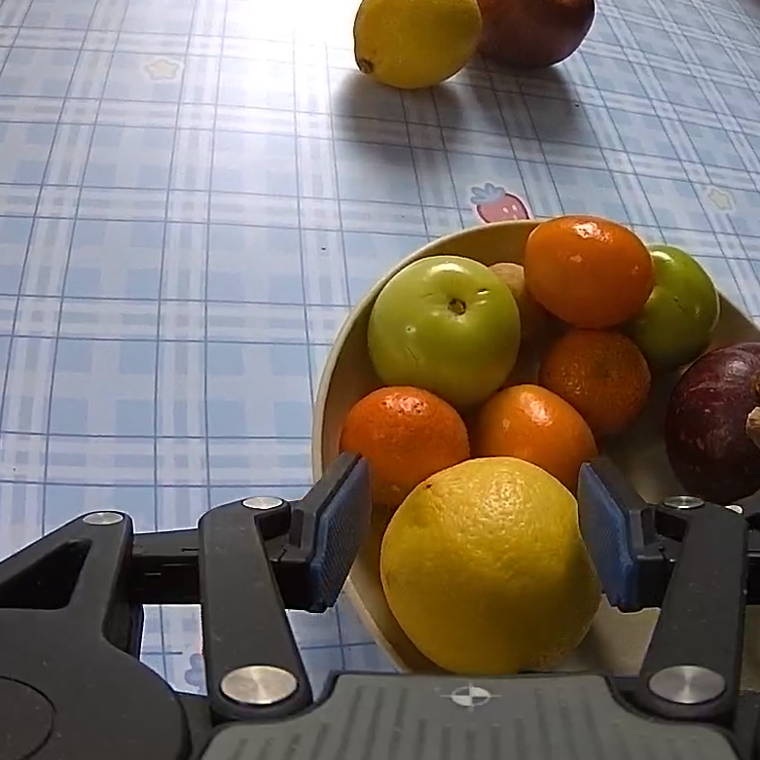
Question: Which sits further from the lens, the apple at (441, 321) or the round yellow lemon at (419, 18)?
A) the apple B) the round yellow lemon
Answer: B

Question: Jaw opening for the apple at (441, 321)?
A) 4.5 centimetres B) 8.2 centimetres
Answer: A

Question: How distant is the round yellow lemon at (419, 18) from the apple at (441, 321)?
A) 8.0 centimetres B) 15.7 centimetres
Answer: B

